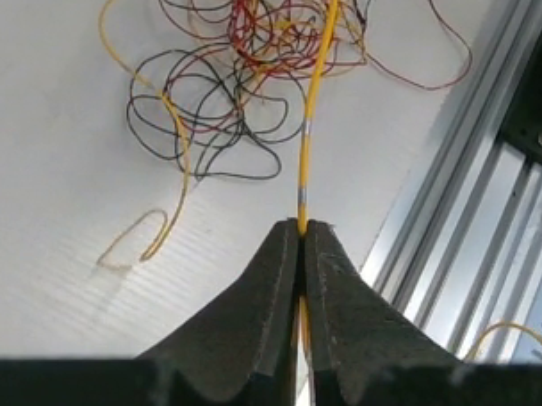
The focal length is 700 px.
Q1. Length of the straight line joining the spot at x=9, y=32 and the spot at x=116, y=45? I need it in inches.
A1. 2.7

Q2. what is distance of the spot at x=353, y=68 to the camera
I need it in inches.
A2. 20.5

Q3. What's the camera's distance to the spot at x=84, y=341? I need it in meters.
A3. 0.430

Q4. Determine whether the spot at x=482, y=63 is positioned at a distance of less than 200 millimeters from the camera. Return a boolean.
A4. False

